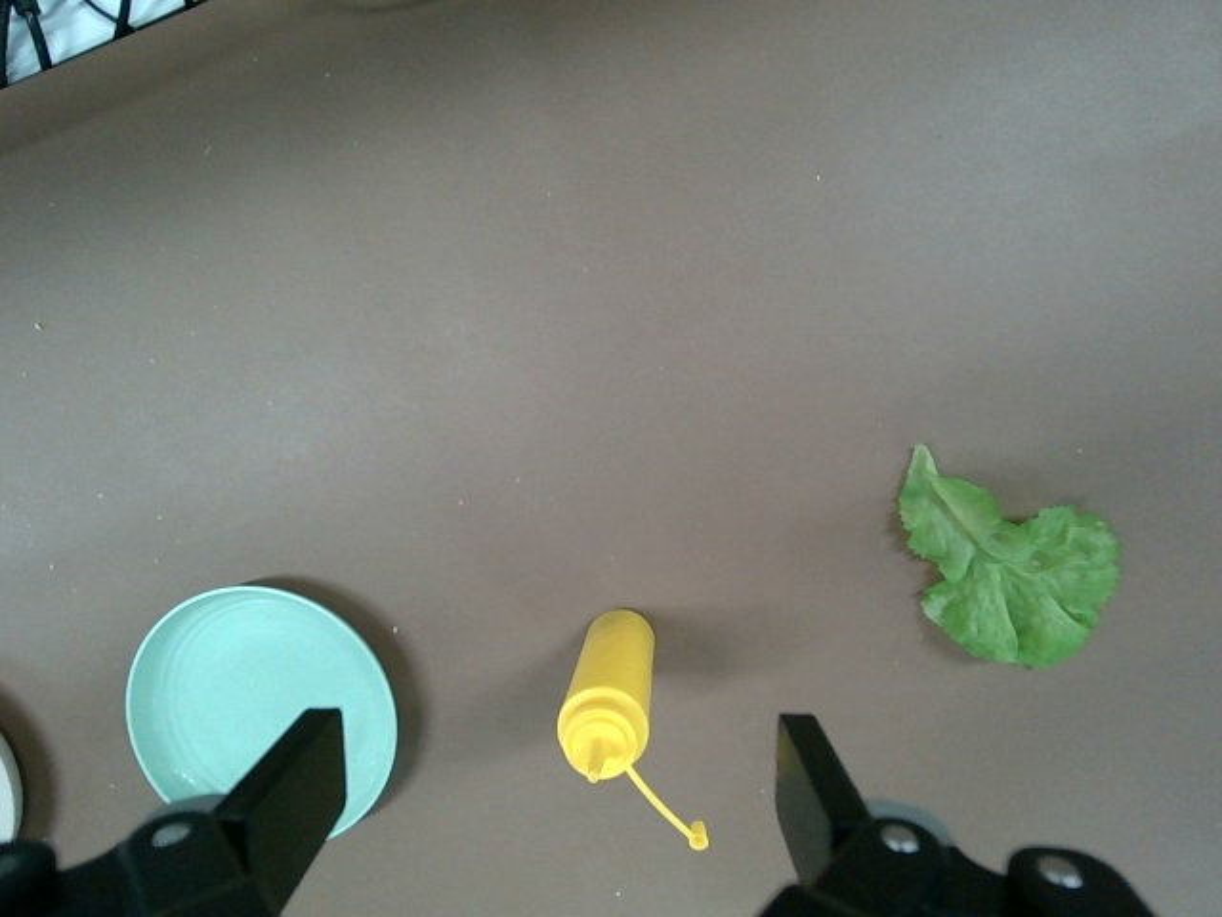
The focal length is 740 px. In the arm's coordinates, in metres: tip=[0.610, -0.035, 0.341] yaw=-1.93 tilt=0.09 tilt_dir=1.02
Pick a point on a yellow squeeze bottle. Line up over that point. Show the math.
Yellow squeeze bottle: pixel (604, 715)
Going straight down, the gripper lands at: (639, 499)
Gap right in the image: about -0.012 m
Gap up in the image: about -0.088 m
Image right, in the arm's axes = (cos(yaw), sin(yaw)) = (cos(-1.93), sin(-1.93)) = (-0.352, -0.936)
Image up, in the arm's axes = (-sin(yaw), cos(yaw)) = (0.936, -0.352)
Move = gap right * image right + gap up * image up = -0.012 * (-0.352, -0.936) + (-0.088) * (0.936, -0.352) = (-0.078, 0.042) m
Goal = tip + move = (0.610, -0.035) + (-0.078, 0.042) = (0.532, 0.007) m
Distance to move = sqrt((-0.078)^2 + 0.042^2) = 0.089 m
Lined up already (within 0.02 m)? 0.089 >= 0.02, so no
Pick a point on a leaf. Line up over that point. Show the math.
Leaf: pixel (1024, 591)
Going straight down, the gripper lands at: (639, 499)
Gap right in the image: about 0.252 m
Gap up in the image: about -0.060 m
Image right, in the arm's axes = (cos(yaw), sin(yaw)) = (cos(-1.93), sin(-1.93)) = (-0.352, -0.936)
Image up, in the arm's axes = (-sin(yaw), cos(yaw)) = (0.936, -0.352)
Move = gap right * image right + gap up * image up = 0.252 * (-0.352, -0.936) + (-0.060) * (0.936, -0.352) = (-0.145, -0.215) m
Goal = tip + move = (0.610, -0.035) + (-0.145, -0.215) = (0.465, -0.250) m
Distance to move = sqrt((-0.145)^2 + (-0.215)^2) = 0.259 m
Lined up already (within 0.02 m)? 0.259 >= 0.02, so no
